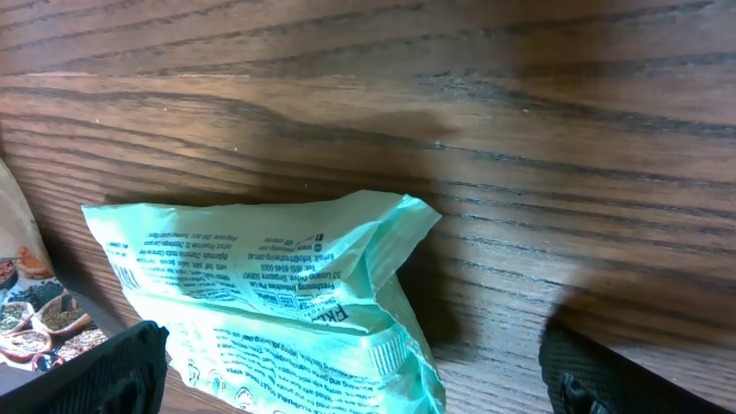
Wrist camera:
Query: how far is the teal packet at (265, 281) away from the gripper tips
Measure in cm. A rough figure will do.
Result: 3 cm
